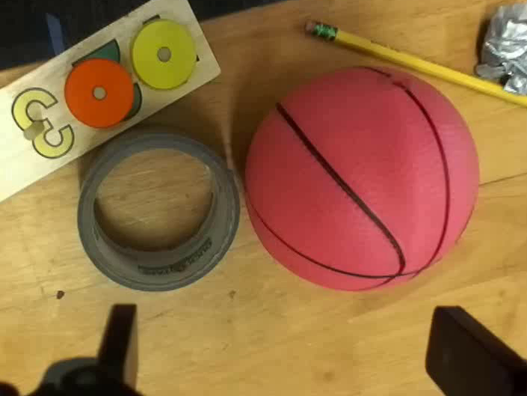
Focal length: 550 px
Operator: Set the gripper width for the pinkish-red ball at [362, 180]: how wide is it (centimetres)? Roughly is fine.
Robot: 11 centimetres
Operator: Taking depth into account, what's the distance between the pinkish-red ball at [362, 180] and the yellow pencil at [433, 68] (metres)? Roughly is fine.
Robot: 0.14 metres
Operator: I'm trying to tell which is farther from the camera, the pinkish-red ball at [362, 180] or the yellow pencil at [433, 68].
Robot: the yellow pencil
